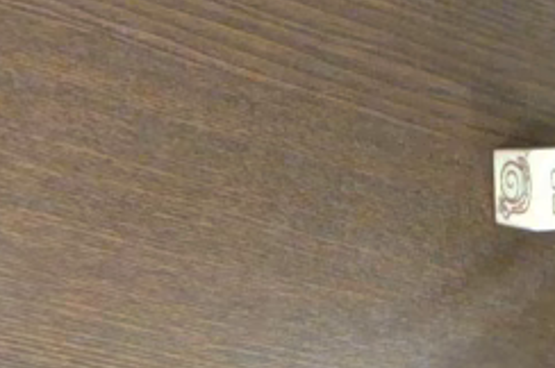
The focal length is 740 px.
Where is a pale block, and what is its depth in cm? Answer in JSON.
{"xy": [553, 196], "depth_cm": 27.3}
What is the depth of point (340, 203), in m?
0.295
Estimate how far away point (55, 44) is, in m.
0.281
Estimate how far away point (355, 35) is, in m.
0.295
